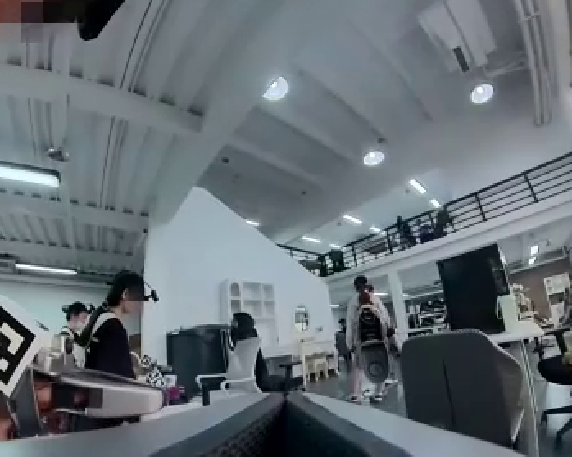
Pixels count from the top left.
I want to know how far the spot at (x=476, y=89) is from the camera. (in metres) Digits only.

4.12

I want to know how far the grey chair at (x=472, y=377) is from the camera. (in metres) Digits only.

0.59

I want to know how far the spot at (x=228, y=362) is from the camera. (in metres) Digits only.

2.25

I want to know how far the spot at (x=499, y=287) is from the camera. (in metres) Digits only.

1.11

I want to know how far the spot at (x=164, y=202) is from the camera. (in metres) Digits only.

2.64

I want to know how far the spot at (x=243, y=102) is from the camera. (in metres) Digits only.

1.61

